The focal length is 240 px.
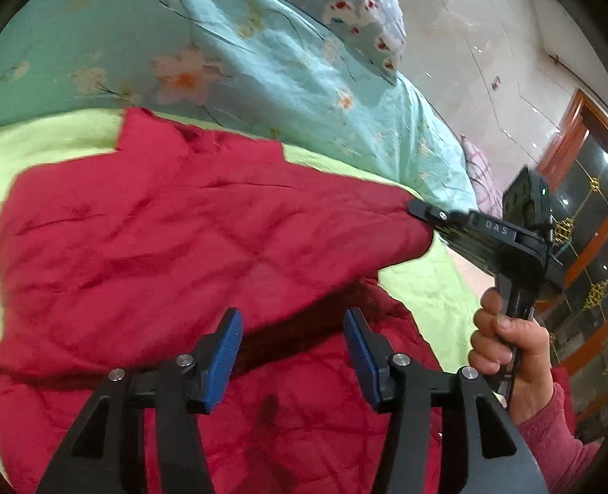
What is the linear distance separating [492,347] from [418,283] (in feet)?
1.029

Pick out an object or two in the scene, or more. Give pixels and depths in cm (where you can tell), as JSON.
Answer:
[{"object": "wooden glass-door cabinet", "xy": [588, 228]}, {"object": "red quilted jacket", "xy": [179, 244]}, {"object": "lime-green bed sheet", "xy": [45, 137]}, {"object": "teal flowered quilt", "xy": [265, 83], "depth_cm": 31.9}]

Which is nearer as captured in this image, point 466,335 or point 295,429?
point 295,429

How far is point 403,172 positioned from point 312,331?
0.662m

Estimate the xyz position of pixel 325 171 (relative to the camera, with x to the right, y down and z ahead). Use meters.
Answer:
(0.047, -0.162, 0.501)

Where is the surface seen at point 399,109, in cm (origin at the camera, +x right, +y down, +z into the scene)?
(26.8, -37.9, 55.8)

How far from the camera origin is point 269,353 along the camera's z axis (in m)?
0.212

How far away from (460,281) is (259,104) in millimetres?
685

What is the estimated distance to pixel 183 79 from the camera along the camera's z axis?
258 mm

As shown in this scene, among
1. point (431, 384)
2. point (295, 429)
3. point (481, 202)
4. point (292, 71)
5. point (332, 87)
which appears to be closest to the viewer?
point (431, 384)

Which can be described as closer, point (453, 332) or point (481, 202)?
point (453, 332)

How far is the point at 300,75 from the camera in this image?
0.344 meters

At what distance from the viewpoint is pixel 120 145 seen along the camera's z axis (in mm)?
213

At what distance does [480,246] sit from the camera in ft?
0.560

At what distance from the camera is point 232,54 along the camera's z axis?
0.836ft

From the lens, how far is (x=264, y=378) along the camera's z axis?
19.4 centimetres

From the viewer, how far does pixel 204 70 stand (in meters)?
0.260

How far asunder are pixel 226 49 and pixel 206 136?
137 millimetres
